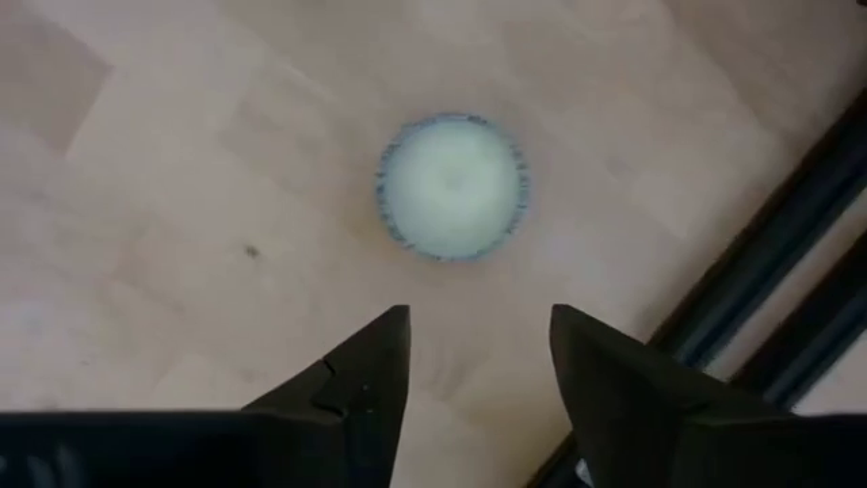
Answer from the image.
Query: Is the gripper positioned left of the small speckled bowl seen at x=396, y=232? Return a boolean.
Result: false
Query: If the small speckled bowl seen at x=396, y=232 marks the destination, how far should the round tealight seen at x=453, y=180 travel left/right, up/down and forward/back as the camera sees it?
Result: 23 millimetres to the left, then 20 millimetres down, then 4 millimetres forward
